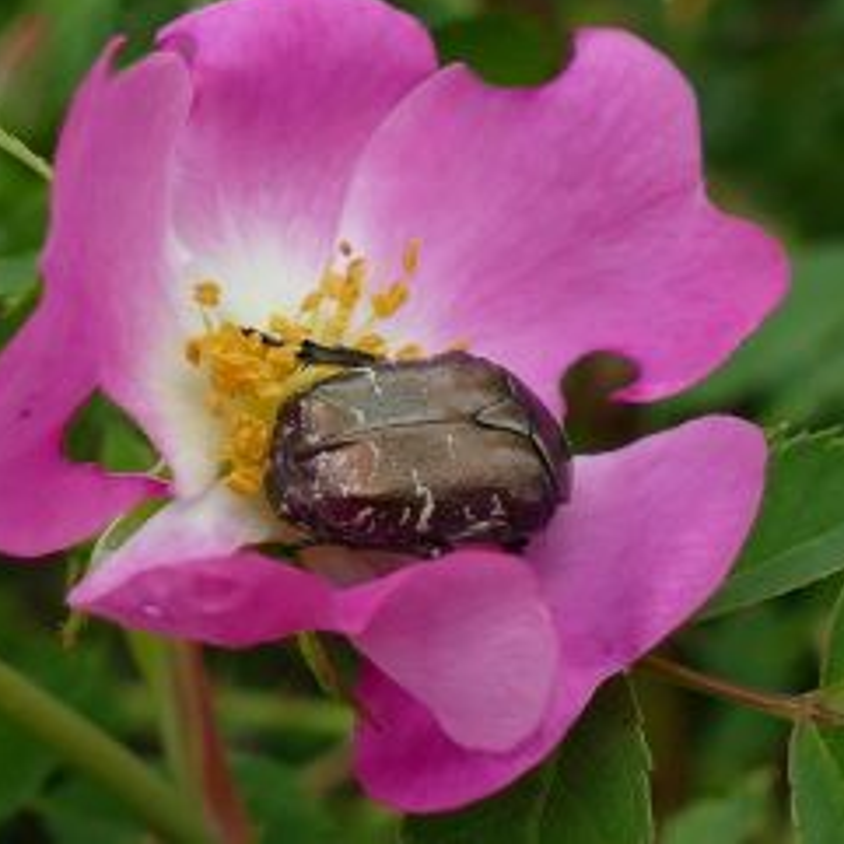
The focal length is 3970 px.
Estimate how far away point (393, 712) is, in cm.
20.5
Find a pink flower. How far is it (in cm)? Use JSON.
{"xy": [411, 267], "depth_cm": 22.7}
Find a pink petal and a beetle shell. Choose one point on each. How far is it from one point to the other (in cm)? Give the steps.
Pink petal: at (71, 327), depth ≈ 20.0 cm
Beetle shell: at (418, 457), depth ≈ 20.2 cm
Gap in the image plane ≈ 1.9 cm
Depth gap = 20.2 - 20.0 = 0.2 cm
Total distance = √(gap in the image plane² + depth gap²) = √(1.9² + 0.2²) = 1.9 cm
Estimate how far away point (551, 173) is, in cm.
22.2
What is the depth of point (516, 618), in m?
0.20
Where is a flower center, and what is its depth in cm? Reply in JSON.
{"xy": [278, 348], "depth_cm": 22.6}
